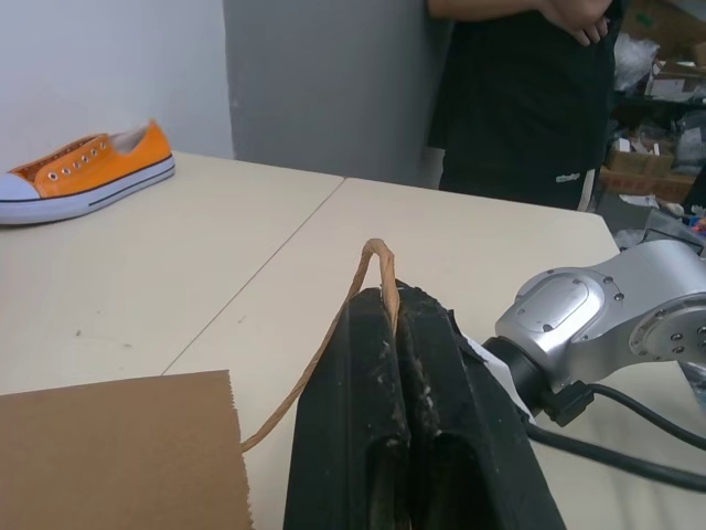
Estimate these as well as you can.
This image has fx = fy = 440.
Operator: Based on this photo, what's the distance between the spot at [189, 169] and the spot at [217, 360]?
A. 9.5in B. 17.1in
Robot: B. 17.1in
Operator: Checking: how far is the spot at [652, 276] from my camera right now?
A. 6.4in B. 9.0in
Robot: B. 9.0in
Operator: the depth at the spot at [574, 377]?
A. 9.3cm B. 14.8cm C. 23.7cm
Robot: C. 23.7cm
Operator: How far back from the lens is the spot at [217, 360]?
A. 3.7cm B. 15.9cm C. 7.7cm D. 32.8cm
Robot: D. 32.8cm
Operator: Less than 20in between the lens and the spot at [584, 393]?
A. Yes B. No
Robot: A. Yes
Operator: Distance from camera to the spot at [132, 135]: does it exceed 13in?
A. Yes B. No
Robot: A. Yes
